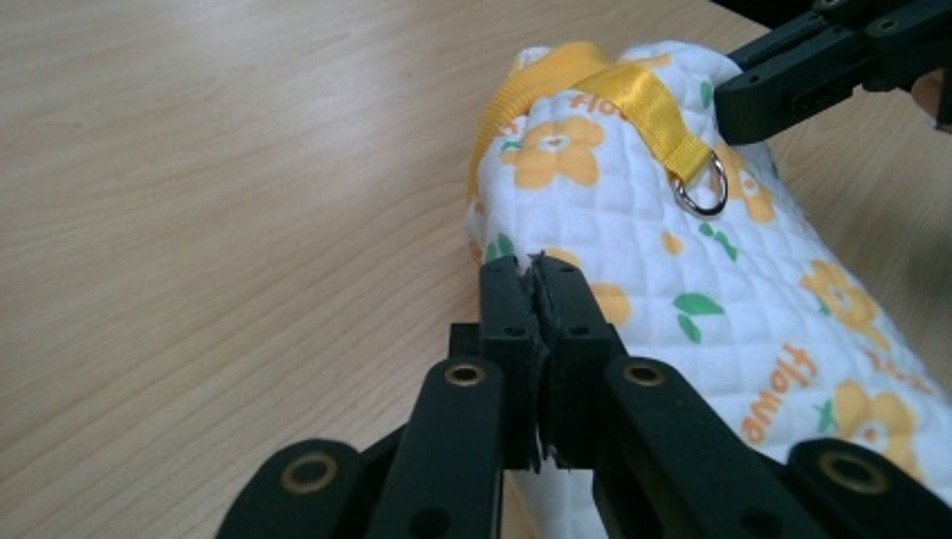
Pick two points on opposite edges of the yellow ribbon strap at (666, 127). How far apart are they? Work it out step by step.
Physical size ≈ 4.0 cm
Edge pixels: (602, 70), (706, 162)
Apparent size = √((706 − 602)² + (162 − 70)²) = 139 px
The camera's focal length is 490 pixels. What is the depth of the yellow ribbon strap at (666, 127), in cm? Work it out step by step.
Distance from the camera = focal length × physical size / apparent size = 490 × 4.0 / 139 = 14.1 cm
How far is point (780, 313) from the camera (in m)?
0.108
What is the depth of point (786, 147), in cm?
31.7
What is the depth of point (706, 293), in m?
0.106
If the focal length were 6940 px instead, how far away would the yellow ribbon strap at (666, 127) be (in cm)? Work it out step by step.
Distance from the camera = focal length × physical size / apparent size = 6940 × 4.0 / 139 = 199.7 cm
